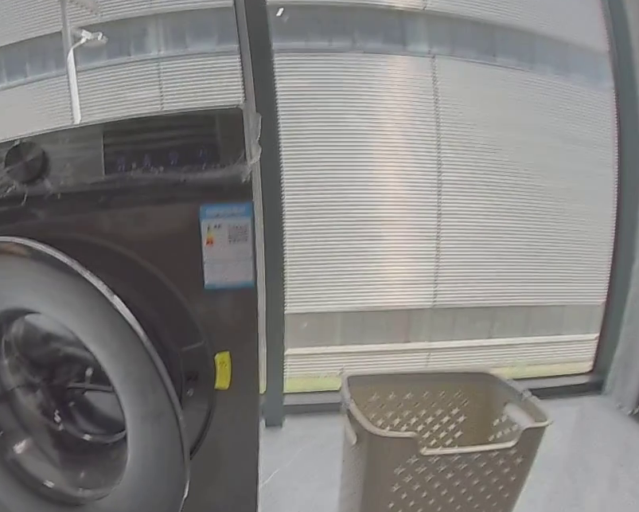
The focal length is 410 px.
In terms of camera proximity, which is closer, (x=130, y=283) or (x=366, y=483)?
(x=130, y=283)

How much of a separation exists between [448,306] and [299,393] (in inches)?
23.66

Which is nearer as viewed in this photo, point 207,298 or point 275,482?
point 207,298

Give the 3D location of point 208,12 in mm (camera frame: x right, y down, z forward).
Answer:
(-278, -756, 1201)

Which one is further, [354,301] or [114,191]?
[354,301]

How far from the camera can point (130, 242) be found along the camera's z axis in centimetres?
50.9

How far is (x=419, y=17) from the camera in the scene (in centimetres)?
132.0

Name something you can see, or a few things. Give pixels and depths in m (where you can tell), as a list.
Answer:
- basket (430, 464): 0.677 m
- machine (183, 416)

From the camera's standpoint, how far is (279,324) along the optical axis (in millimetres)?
1224

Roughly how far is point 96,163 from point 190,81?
2.745ft

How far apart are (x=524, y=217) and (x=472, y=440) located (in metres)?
0.863

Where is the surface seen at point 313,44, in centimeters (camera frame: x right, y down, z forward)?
(1.4, -61.9, 123.8)

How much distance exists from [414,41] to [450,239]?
24.49 inches

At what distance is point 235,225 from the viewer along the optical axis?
1.767 feet

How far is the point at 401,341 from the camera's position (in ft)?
4.895

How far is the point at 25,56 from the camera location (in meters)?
1.073

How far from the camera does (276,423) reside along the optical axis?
1279mm

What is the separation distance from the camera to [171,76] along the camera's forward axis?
119.3cm
